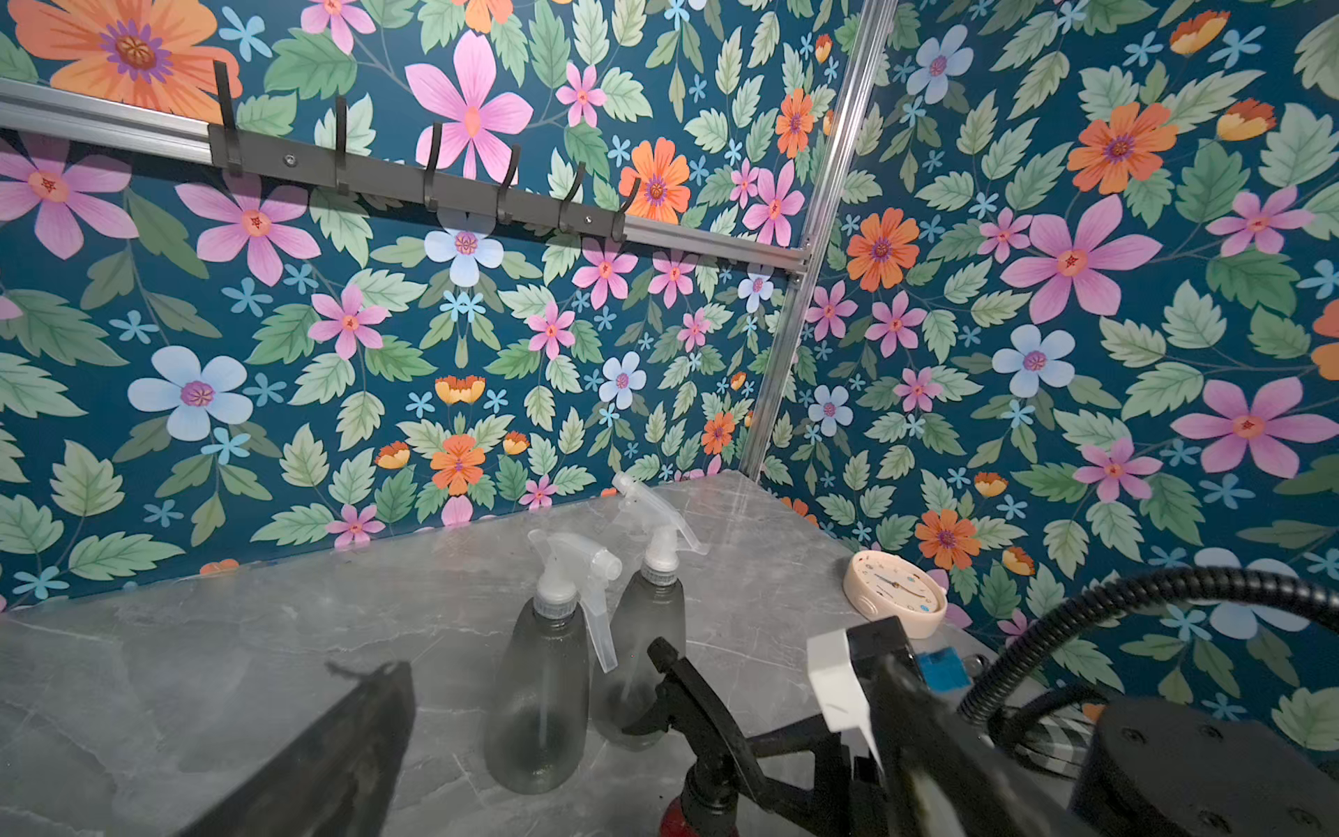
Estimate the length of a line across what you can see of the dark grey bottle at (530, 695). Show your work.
Real span ≈ 7.1 cm
Endpoints: (494, 691), (588, 702)
Apparent span = √((588 - 494)² + (702 - 691)²) = 95 px
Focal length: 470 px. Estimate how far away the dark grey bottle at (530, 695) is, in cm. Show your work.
Depth = focal length × real span / apparent span = 470 × 7.1 / 95 = 35.1 cm
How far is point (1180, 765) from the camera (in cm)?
17.2
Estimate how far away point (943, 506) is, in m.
0.710
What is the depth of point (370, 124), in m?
0.446
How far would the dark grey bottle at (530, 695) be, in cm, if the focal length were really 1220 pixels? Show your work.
Depth = focal length × real span / apparent span = 1220 × 7.1 / 95 = 91.2 cm
